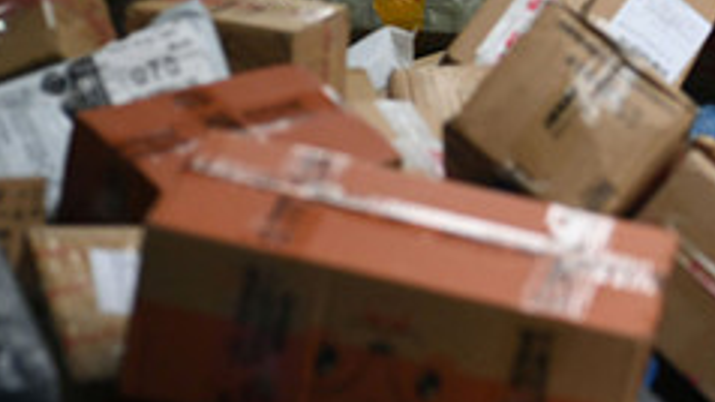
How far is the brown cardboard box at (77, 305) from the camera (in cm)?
279.3
